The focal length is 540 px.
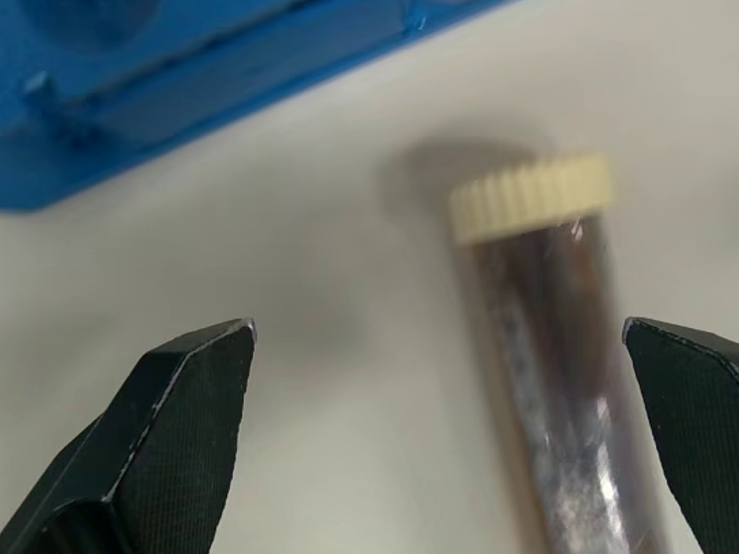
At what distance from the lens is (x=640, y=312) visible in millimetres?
126

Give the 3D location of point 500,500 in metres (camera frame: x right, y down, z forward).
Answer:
(0.033, 0.056, 0.132)

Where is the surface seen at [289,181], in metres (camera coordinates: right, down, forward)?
(-0.020, -0.024, 0.136)

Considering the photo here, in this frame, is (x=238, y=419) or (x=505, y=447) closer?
(x=238, y=419)

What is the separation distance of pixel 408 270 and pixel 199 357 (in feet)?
0.218

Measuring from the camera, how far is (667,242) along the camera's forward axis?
0.125 meters

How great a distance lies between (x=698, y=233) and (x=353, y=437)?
0.097 m

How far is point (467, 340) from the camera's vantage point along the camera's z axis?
13.2 centimetres

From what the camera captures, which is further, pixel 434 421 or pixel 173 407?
pixel 434 421

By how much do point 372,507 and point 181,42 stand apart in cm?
11.2

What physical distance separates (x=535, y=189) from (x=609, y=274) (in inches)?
1.47

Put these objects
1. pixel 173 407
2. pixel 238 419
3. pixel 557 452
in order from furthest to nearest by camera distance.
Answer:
pixel 557 452
pixel 238 419
pixel 173 407

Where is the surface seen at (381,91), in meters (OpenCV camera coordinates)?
(0.003, -0.045, 0.133)

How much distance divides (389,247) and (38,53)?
0.264 ft

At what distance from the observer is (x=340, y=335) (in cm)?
13.5

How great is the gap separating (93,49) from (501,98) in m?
0.087

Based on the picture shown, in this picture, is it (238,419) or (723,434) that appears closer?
(723,434)

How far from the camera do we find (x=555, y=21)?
127 millimetres

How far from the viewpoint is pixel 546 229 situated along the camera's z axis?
0.106m

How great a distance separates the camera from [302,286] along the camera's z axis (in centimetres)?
13.6

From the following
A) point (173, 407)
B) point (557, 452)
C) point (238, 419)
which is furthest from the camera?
point (557, 452)

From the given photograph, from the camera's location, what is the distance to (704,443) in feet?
0.243

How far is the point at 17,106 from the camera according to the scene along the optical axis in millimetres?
102
